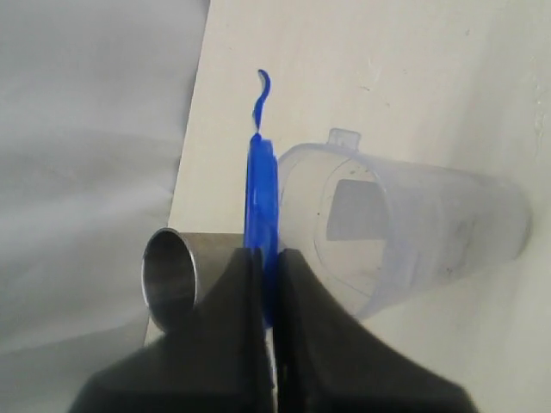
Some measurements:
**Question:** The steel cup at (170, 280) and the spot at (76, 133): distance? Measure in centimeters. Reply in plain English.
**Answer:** The vector from the steel cup at (170, 280) to the spot at (76, 133) has a length of 21 cm.

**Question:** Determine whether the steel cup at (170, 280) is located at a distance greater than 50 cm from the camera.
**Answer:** no

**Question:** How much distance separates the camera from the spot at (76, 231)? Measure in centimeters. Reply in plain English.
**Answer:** The spot at (76, 231) is at a depth of 52 cm.

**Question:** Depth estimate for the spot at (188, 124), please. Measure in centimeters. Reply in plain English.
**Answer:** From the viewpoint of this photo, the spot at (188, 124) is 56 cm away.

